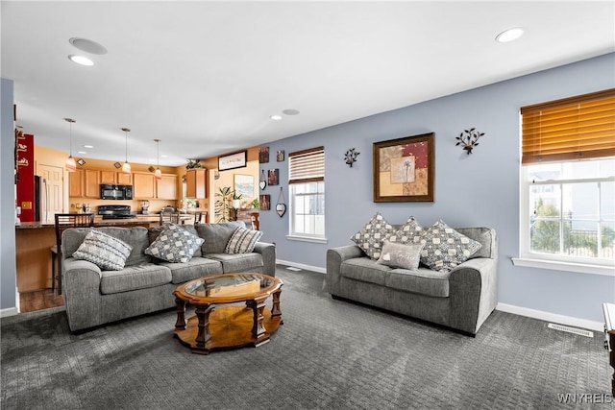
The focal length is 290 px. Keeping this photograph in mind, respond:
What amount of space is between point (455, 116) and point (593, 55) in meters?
1.25

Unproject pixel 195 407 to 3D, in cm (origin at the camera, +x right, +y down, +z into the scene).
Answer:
(-64, 116, 169)

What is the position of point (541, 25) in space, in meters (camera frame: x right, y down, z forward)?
(1.75, -1.35, 2.21)

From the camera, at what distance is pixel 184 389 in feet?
6.09

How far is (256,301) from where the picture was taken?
243 cm

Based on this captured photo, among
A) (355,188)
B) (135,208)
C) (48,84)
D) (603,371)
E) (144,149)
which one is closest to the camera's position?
(603,371)

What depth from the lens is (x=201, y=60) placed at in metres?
2.72

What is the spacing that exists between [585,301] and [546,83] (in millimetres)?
2154

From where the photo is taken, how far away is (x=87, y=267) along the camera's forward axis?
2.73 m

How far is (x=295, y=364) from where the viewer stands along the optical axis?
2.14 meters

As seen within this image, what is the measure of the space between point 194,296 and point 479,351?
7.59ft

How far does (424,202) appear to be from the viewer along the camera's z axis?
12.7 ft

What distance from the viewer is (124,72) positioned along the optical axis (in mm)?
2955

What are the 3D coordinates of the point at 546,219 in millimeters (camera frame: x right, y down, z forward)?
(2492, 150, 3078)

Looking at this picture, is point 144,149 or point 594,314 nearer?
point 594,314

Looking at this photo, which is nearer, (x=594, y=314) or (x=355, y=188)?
(x=594, y=314)

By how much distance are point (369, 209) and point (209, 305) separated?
284cm

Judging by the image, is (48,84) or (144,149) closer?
(48,84)

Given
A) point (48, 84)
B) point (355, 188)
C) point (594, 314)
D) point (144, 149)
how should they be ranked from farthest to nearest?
point (144, 149) > point (355, 188) > point (48, 84) > point (594, 314)

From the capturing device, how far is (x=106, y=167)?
8789 millimetres

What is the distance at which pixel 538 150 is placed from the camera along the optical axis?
3059 millimetres

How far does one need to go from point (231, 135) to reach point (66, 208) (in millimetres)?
5431

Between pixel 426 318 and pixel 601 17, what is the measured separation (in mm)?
2716
